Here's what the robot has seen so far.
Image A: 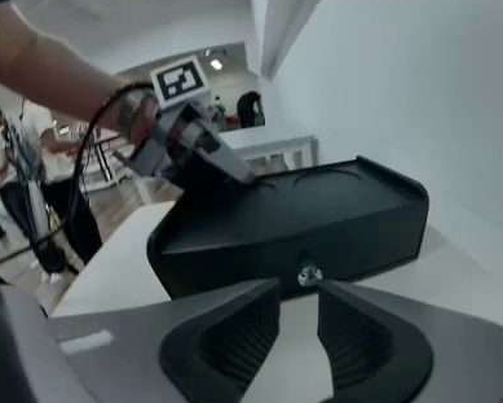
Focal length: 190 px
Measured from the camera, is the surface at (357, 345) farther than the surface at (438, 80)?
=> No
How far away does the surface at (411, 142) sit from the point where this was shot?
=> Around 274 mm
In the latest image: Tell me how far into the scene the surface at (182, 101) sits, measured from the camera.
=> Around 209 mm
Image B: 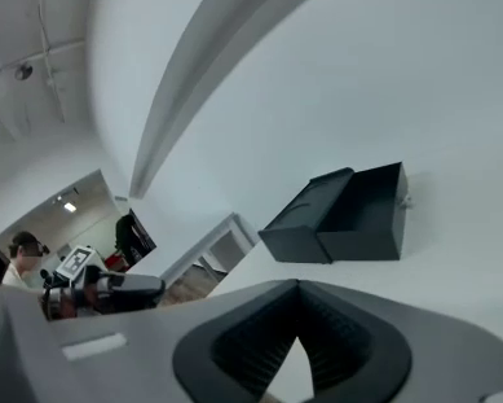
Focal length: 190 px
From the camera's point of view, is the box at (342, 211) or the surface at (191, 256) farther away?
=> The surface at (191, 256)
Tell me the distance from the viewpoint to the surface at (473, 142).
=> Around 259 mm
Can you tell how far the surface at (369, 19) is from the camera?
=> Around 287 mm
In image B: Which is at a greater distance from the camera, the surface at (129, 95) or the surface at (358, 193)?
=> The surface at (129, 95)
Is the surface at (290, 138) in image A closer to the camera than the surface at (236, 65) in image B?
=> No
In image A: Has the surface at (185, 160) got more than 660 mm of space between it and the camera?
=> No
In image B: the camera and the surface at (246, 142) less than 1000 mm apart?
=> Yes
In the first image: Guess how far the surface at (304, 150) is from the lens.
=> Around 919 mm
